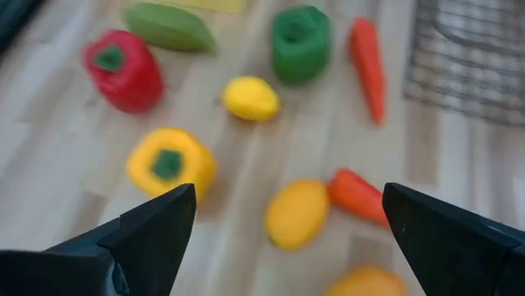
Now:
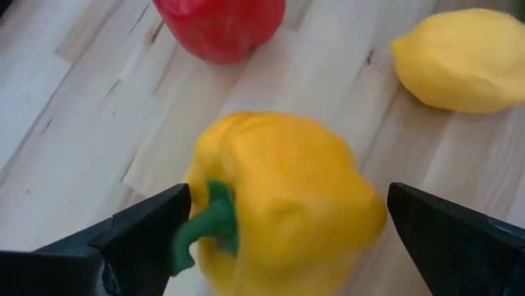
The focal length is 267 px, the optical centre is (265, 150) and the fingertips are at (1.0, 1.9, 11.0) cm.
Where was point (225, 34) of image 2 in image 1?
[137, 98]
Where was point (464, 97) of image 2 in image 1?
[251, 113]
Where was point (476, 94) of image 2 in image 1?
[254, 111]
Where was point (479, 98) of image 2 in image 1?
[255, 113]
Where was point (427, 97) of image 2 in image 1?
[242, 116]
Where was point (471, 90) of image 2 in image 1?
[251, 110]
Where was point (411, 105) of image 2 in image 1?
[238, 121]
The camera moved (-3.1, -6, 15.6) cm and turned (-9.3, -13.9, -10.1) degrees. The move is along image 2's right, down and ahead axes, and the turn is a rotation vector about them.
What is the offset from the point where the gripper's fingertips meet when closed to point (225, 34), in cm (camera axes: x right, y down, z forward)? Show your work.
In image 1: (137, 98)
Lens distortion: small
With the camera's turn undone = (137, 98) rotated by (9.3, 13.9, 10.1) degrees = (219, 41)
Shift in y = 41 - 34 = 7 px, too small to triangulate
Depth ~ 13.7 cm
Right of the camera = (x - centre x) * depth / focal length = (225 - 265) * 13.7 / 267 = -2.1 cm
Down from the camera = (y - centre y) * depth / focal length = (34 - 150) * 13.7 / 267 = -6.0 cm
Offset = (right, down, depth) - fingertips = (-2.1, -6.0, 13.7) - (1.0, 1.9, 11.0) = (-3.1, -7.9, 2.7) cm
Between the fingers? no
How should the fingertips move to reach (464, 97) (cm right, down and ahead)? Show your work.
In image 1: (251, 113)
Lens distortion: small
With the camera's turn undone = (251, 113) rotated by (9.3, 13.9, 10.1) degrees = (328, 70)
Shift in x = 328 - 464 = -136 px
Pixels from centre = 328 - 265 = 63 px
Depth = (focal length * move right - pixels from centre * move ahead) / shift = (267 * (-3.1) - 63 * 15.6) / (-136) = (-827.7 - 982.8) / (-136) = -1810.5 / (-136) = 13.3 cm
Right of the camera ~ 10.1 cm
Down from the camera ~ -2.7 cm
Offset = (right, down, depth) - fingertips = (10.1, -2.7, 13.3) - (1.0, 1.9, 11.0) = (9.1, -4.6, 2.3) cm
Between the fingers? no
